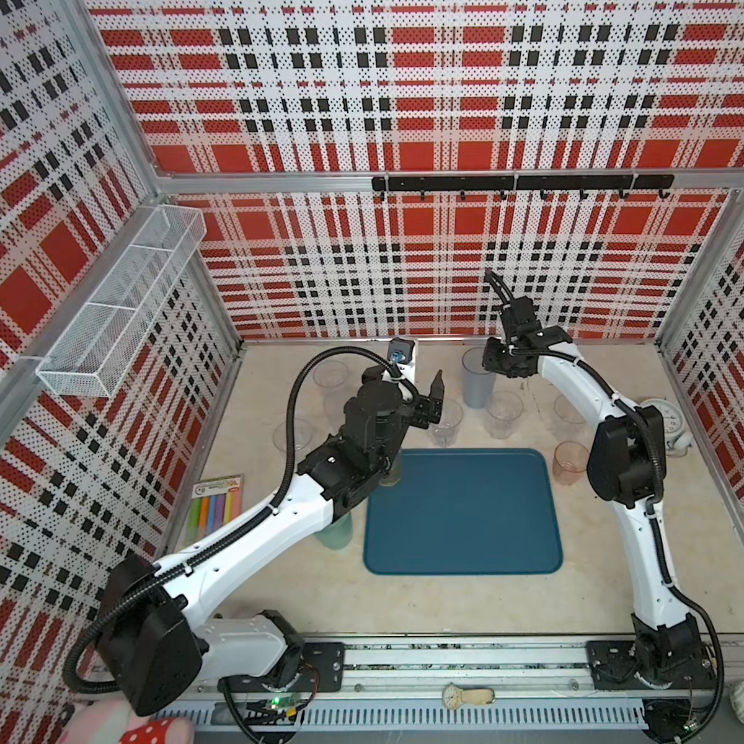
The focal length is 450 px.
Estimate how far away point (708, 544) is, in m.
0.908
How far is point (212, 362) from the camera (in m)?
1.180
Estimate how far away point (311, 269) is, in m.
1.104
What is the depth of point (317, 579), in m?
0.843
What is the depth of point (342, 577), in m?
0.852
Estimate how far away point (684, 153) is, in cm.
89.1
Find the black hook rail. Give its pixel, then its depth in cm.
(621, 183), 90.3 cm
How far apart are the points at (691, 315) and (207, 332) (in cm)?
122.9
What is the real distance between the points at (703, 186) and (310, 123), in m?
0.799
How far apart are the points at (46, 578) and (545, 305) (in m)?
1.145
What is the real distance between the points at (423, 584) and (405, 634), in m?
0.088
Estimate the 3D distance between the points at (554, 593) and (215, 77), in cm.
109.1
